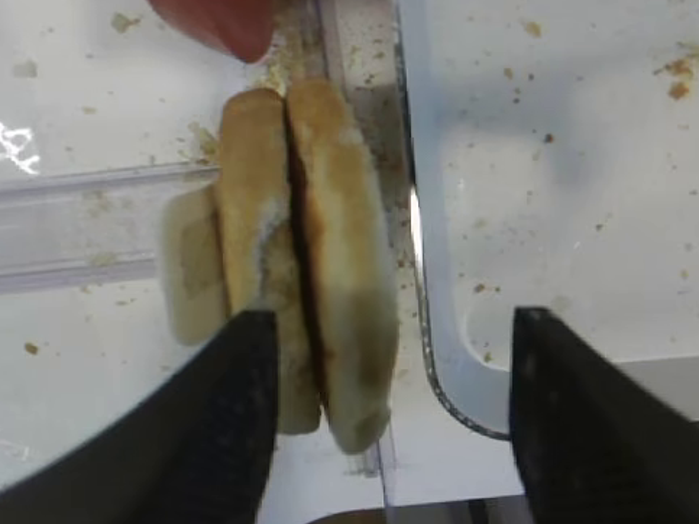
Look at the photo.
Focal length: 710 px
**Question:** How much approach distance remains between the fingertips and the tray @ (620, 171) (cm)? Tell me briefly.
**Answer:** 10.6 centimeters forward.

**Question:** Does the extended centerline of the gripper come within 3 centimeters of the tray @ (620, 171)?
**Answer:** nope

